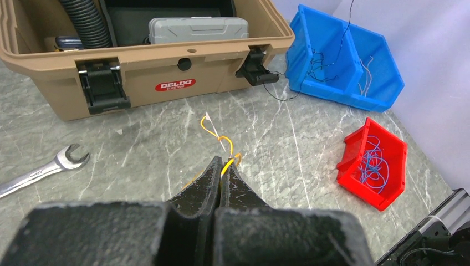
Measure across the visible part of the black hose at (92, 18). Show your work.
Physical size ≈ 5.0 cm
Edge pixels: (75, 28), (102, 13)
Apparent size = √((102 - 75)² + (28 - 13)²) = 31 px
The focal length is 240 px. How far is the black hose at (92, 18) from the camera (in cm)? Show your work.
Depth = focal length × physical size / apparent size = 240 × 5.0 / 31 = 38.7 cm
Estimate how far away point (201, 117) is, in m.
0.52
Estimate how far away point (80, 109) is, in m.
0.40
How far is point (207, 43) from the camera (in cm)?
37.7
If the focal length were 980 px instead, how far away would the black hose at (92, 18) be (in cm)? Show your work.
Depth = focal length × physical size / apparent size = 980 × 5.0 / 31 = 158.1 cm
